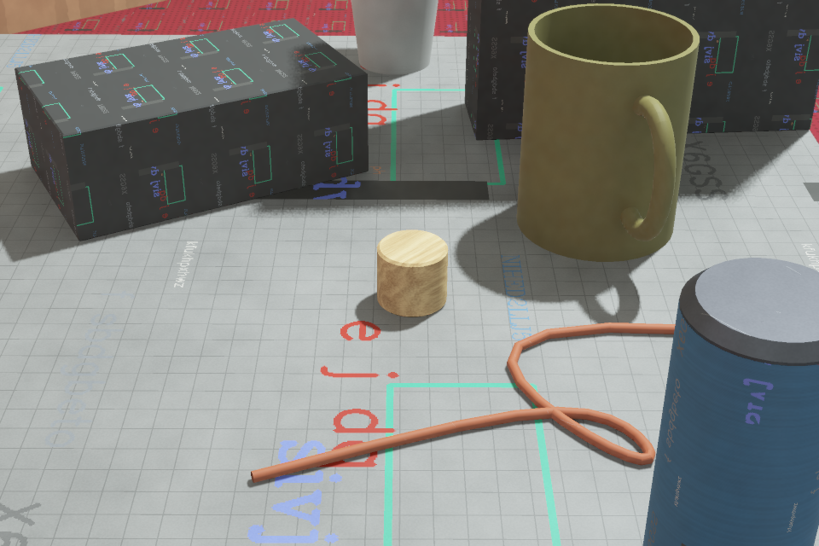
1. Can you tell how far point 322,87 is from the camera? Reply in plain English.
That's 67.2 cm.
2. Give me the range from the camera to the cylinder @ 412,273. Reply in plain English.
Close to 57.2 cm.
3. How far is the mug @ 604,130 from where the picture was taken? Reply in plain English.
It's roughly 59.3 cm from the lens.
